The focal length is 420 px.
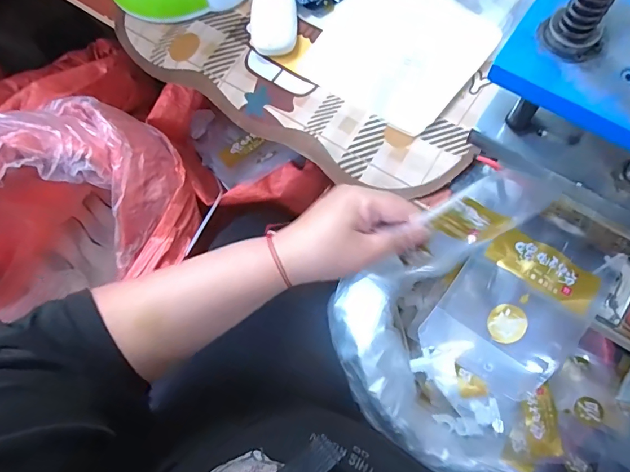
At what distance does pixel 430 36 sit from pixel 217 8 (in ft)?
0.906

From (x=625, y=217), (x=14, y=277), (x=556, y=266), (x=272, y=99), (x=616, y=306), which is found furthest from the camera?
(x=14, y=277)

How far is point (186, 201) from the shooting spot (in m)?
0.580

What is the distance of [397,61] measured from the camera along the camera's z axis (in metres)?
0.516

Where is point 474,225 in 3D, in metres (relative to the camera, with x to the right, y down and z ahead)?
(0.126, -0.008, 0.322)

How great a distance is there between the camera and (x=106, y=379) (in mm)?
348

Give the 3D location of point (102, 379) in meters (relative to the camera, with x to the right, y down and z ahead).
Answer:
(-0.167, 0.114, 0.343)

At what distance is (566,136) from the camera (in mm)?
302

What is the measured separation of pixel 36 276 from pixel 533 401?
740mm

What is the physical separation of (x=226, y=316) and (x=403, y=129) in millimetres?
287

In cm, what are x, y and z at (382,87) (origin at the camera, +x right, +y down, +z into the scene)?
(8.2, -18.0, 50.4)

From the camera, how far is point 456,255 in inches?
15.25

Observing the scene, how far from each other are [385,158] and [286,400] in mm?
355

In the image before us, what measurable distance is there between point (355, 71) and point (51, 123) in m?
0.353

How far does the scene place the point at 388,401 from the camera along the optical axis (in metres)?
0.545

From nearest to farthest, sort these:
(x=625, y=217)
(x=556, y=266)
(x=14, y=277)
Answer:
(x=625, y=217) < (x=556, y=266) < (x=14, y=277)

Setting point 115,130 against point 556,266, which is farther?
point 115,130

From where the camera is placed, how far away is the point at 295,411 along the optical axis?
0.583 meters

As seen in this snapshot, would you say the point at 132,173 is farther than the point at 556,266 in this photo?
Yes

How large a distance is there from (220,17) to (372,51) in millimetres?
202

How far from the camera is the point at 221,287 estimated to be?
13.44 inches

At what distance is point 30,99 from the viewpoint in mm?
716

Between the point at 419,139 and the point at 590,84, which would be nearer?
the point at 590,84
